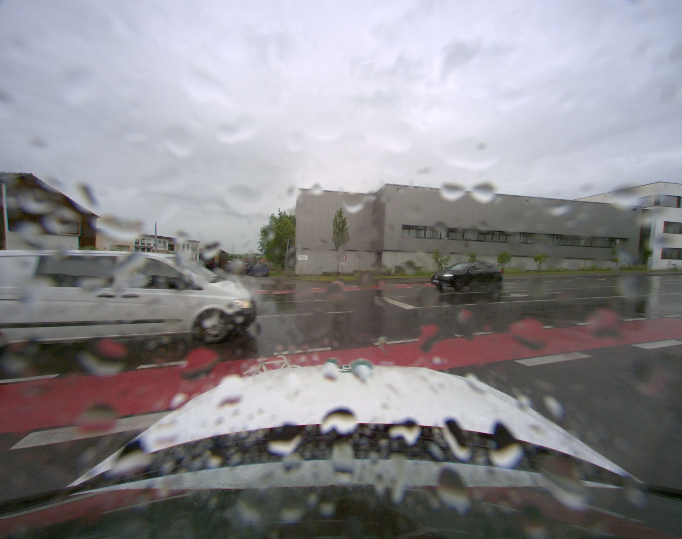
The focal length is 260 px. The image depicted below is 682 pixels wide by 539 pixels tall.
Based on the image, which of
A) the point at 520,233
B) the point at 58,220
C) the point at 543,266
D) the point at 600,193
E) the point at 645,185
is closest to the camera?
the point at 58,220

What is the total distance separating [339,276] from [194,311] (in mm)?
21189

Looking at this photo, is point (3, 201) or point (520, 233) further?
point (520, 233)

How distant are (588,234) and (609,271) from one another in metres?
8.37

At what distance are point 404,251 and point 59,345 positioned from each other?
2811 centimetres

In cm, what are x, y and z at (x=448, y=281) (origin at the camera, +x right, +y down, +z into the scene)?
(604, 76, 1495)

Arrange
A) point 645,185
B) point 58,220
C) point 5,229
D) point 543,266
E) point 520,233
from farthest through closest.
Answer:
point 645,185
point 520,233
point 543,266
point 58,220
point 5,229

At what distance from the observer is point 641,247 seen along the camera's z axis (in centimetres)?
3154

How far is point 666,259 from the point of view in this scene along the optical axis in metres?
37.1

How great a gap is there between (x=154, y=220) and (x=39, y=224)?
10.5 m

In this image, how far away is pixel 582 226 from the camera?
109 feet

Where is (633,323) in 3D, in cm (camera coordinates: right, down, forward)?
(791, 152, 702)

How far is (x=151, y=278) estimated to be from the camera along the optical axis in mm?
4851

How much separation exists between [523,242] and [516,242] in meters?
0.83

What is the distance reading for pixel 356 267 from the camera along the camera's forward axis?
111 ft

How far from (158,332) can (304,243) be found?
92.1ft

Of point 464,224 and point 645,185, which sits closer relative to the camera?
point 464,224

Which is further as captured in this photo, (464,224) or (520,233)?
(520,233)

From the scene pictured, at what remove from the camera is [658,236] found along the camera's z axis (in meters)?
36.6

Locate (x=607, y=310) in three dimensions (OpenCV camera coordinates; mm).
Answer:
(9028, 1451, 8801)

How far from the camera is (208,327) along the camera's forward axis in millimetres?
5118

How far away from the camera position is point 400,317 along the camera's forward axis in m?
7.48

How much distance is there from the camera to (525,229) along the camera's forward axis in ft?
105
